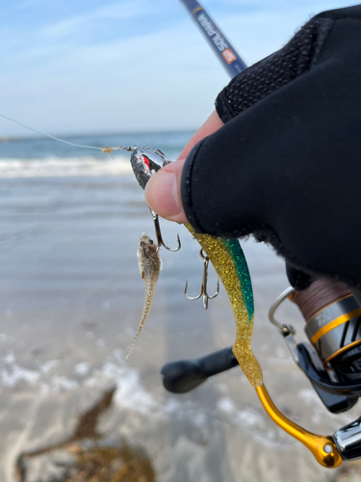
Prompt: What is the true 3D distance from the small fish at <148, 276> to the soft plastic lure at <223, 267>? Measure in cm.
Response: The distance is about 2.9 cm.

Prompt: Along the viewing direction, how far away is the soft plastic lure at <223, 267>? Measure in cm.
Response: Somewhere near 17.9 cm.

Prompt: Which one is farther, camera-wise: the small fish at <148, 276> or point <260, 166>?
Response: The small fish at <148, 276> is the farther one.

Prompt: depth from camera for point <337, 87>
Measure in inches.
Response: The depth is 4.6 in.

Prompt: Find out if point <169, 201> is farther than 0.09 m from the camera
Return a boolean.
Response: True

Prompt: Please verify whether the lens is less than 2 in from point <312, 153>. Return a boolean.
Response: False

